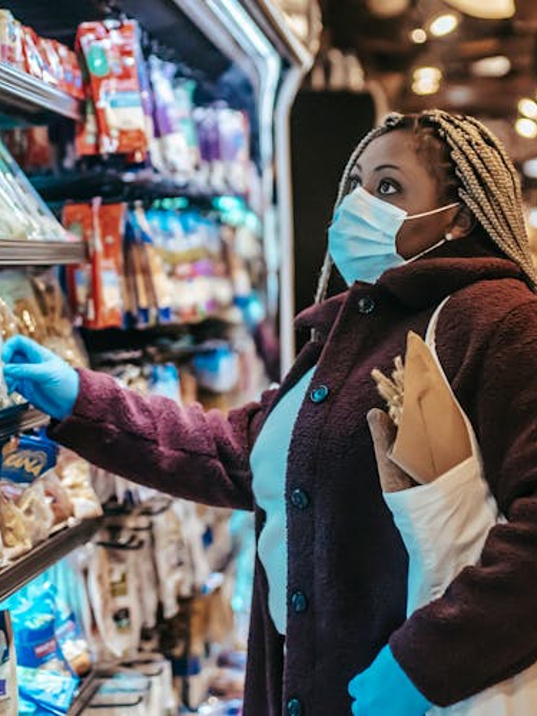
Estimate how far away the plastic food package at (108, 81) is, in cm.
301.0
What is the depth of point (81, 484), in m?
2.805
